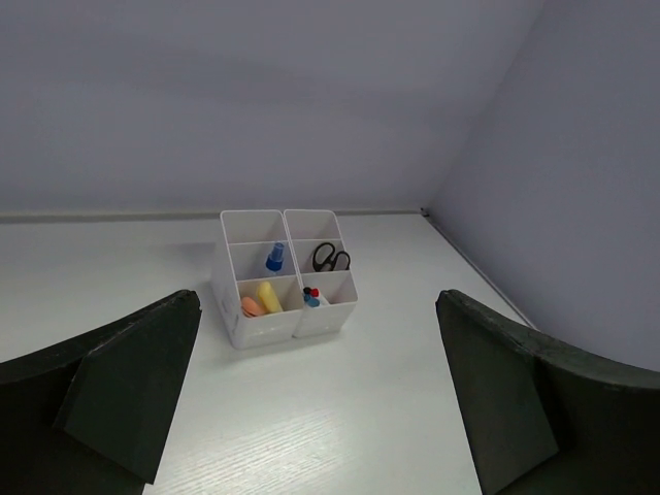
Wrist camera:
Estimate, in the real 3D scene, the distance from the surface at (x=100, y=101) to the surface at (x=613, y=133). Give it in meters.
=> 0.873 m
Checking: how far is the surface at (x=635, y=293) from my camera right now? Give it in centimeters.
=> 73.4 cm
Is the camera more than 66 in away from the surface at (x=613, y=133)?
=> no
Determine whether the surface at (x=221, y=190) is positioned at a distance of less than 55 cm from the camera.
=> no
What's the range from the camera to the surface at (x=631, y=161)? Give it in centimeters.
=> 72.5 cm
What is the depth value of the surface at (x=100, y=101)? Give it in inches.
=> 22.5 in
